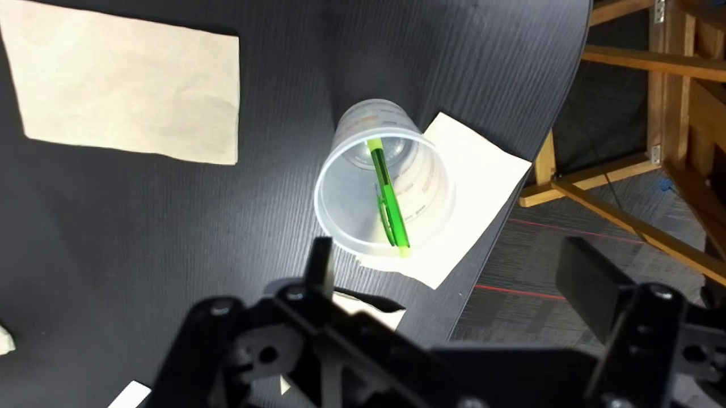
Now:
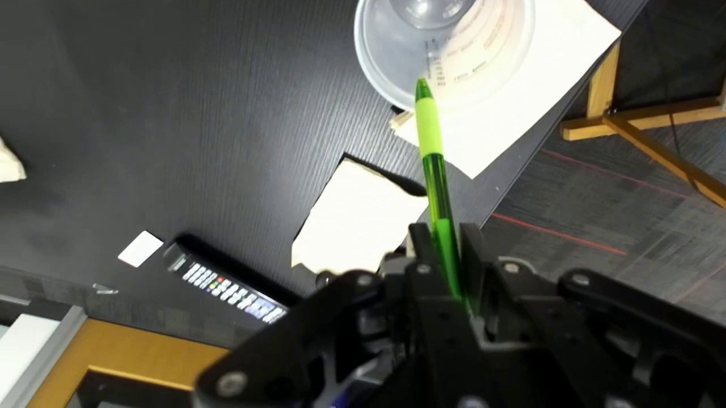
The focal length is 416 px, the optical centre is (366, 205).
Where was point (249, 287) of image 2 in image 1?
out of view
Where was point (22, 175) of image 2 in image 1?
[12, 347]
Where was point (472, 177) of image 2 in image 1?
[434, 288]
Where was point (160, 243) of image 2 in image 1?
[148, 391]
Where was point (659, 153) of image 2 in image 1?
[606, 210]
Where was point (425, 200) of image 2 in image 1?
[399, 313]
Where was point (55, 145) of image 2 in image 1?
[44, 315]
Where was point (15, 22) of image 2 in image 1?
[12, 218]
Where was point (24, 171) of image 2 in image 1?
[13, 342]
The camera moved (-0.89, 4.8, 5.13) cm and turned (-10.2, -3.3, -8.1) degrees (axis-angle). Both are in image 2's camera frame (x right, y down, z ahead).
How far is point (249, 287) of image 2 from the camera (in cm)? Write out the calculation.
Match in image 1: out of view, so can't triangulate
Estimated depth ~ 52.1 cm
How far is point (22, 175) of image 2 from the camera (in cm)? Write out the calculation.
Match in image 1: (12, 347)
Lens distortion: small
Corrected for the turn = (12, 347) rotated by (10.2, 3.3, 8.1) degrees = (52, 219)
Shift in y = 219 - 175 = 44 px
Pixels from centre = 219 - 205 = 14 px
Depth = (focal length * move down - pixels from centre * move ahead) / shift = (416 * 4.8 - 14 * 5.13) / 44 = (1996.8 - 71.82) / 44 = 1924.98 / 44 = 43.7 cm
